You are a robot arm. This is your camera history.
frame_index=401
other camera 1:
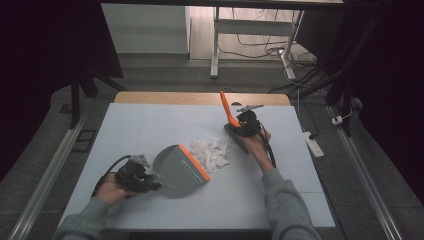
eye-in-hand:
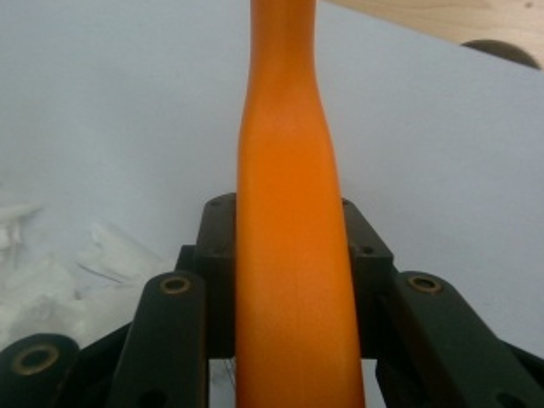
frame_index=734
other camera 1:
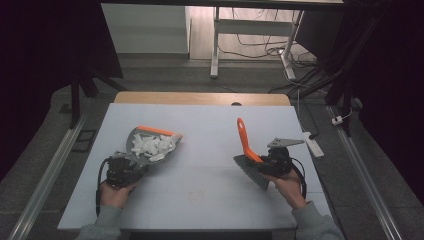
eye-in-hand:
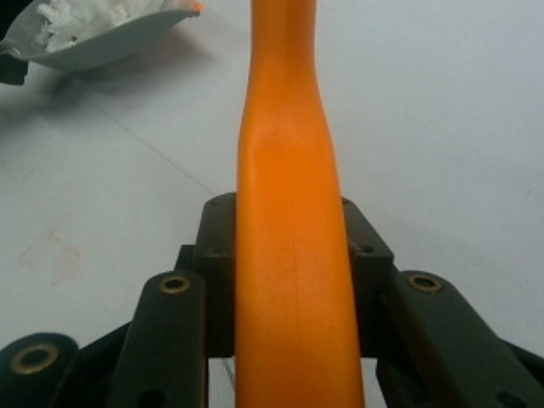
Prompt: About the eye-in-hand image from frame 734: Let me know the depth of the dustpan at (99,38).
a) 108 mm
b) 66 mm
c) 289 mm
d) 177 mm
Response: c) 289 mm

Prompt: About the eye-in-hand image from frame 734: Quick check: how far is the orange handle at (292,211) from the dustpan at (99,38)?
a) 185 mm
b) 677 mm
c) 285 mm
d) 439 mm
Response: c) 285 mm

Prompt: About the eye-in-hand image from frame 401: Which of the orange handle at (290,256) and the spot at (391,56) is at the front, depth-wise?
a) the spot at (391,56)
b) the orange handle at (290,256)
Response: b) the orange handle at (290,256)

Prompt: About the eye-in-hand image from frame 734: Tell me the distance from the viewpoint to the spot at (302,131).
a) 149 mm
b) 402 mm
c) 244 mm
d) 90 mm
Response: d) 90 mm

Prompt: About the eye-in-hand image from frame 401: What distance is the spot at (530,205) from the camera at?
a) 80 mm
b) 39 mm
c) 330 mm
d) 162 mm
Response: d) 162 mm

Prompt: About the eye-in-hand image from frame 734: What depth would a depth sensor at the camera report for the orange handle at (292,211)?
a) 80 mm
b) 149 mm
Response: a) 80 mm

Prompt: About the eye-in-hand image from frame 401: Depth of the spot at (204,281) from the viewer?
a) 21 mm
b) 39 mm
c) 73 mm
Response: c) 73 mm

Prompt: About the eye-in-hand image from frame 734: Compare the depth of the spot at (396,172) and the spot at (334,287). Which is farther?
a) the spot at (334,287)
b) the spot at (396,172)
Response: b) the spot at (396,172)

